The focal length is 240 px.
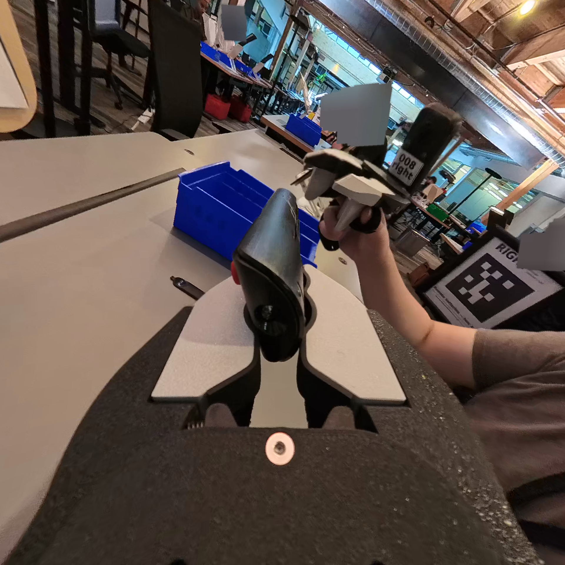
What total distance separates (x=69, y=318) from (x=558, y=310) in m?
1.202

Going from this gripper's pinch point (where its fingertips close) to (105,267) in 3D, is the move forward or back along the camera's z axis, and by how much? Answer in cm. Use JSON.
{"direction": "forward", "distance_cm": 17.7}

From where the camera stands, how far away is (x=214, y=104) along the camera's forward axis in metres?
3.872

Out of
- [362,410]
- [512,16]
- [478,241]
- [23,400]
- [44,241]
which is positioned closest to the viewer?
[362,410]

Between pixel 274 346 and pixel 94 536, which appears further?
pixel 274 346

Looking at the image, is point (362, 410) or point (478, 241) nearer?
point (362, 410)

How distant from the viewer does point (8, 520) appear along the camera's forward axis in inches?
6.24

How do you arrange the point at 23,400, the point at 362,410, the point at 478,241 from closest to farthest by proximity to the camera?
1. the point at 362,410
2. the point at 23,400
3. the point at 478,241

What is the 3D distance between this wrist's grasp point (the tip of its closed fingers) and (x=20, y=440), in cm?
24.4

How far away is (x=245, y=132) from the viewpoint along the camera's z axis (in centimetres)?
145.6

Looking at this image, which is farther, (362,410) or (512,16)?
(512,16)

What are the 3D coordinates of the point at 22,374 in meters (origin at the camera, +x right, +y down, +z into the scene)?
(-0.230, 0.081, 0.210)

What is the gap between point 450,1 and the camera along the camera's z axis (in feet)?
12.814

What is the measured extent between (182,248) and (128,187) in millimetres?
182

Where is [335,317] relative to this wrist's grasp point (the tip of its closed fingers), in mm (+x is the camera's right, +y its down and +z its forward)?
(21, 21, -54)

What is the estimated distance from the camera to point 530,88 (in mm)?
4031

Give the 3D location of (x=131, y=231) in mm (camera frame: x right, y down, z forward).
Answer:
(-249, -84, 390)

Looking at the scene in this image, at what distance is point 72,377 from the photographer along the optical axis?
0.739ft

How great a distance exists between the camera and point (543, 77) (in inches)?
166.36

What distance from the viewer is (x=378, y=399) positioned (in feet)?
0.207

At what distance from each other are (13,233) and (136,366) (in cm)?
37.1

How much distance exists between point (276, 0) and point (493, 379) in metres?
7.629

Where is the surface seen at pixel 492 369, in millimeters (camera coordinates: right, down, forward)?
(321, 133, 363)

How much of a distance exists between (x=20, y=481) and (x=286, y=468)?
9.87 inches

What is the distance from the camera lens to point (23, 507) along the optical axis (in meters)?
0.164

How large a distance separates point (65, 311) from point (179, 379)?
0.286 meters

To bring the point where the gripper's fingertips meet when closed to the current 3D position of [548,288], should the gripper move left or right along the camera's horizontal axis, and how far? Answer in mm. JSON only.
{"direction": "right", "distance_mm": 674}
